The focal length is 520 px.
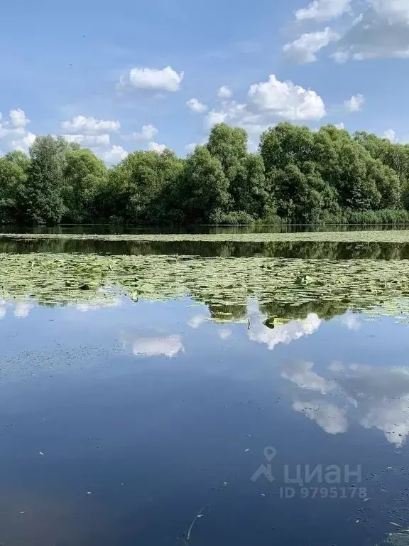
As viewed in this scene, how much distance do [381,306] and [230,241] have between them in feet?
60.7

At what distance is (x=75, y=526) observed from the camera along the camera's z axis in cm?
339

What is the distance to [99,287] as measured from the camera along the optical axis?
12227 mm

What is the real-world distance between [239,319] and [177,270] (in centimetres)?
612

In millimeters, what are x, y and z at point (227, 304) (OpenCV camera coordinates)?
(450, 616, 10180)

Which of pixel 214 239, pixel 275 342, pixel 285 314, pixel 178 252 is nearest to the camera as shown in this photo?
pixel 275 342

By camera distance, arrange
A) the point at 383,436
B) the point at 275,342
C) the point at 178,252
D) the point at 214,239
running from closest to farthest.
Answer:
1. the point at 383,436
2. the point at 275,342
3. the point at 178,252
4. the point at 214,239

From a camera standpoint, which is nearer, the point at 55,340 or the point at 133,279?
the point at 55,340

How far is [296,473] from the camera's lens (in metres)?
3.99

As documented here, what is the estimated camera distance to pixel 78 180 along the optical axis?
7038 centimetres

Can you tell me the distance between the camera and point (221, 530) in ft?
10.9

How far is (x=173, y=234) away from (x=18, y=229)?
2131 cm

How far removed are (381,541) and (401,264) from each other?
14.0m

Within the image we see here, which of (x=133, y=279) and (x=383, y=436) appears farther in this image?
(x=133, y=279)

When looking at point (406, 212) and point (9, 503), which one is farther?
point (406, 212)

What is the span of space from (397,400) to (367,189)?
57996 mm

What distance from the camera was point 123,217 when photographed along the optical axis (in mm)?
63094

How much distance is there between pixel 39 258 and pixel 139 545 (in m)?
16.1

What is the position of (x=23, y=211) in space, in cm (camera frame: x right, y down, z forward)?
(-2216, -753, 6400)

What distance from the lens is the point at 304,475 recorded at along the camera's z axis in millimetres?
3971

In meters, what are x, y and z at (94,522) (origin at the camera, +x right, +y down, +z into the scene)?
(-0.72, 1.64, 3.43)

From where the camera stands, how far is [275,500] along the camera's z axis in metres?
3.67

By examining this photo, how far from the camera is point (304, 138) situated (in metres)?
59.7
